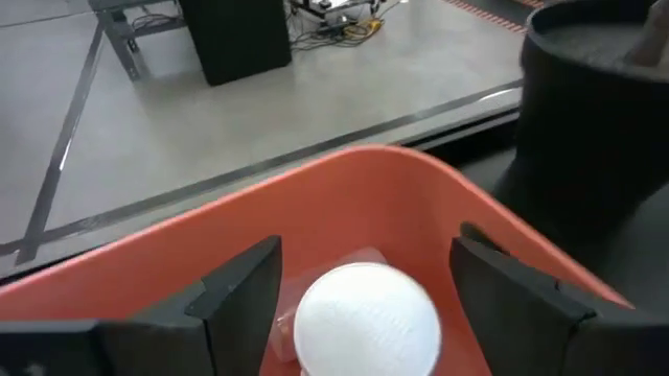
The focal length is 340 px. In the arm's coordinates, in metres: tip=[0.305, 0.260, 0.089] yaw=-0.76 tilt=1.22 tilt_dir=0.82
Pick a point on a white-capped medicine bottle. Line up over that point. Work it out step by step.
White-capped medicine bottle: at (365, 320)
Where the gripper would land: (367, 270)
Gap right in the image ≈ -0.002 m
Gap up in the image ≈ -0.017 m
Image right, in the arm's axes = (cos(yaw), sin(yaw)) = (cos(-0.76), sin(-0.76)) = (0.725, -0.689)
Image up, in the arm's axes = (-sin(yaw), cos(yaw)) = (0.689, 0.725)
Move = gap right · image right + gap up · image up = -0.002 · (0.725, -0.689) + (-0.017) · (0.689, 0.725) = (-0.013, -0.011) m
Target = tip + move = (0.305, 0.260) + (-0.013, -0.011) = (0.292, 0.249) m
Length of the move = √((-0.013)² + (-0.011)²) = 0.017 m
Lined up before the move (within 0.02 m)? 0.017 < 0.02, so yes
